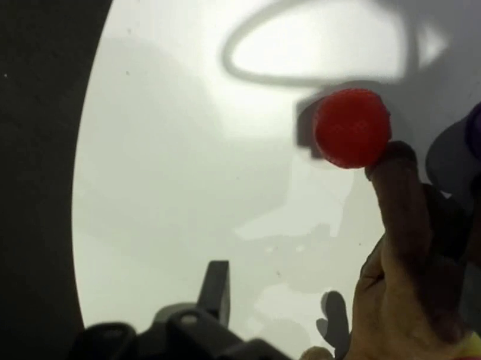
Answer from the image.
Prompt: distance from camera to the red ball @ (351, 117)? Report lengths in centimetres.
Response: 22.8 centimetres

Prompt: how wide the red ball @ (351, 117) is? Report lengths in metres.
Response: 0.041 metres

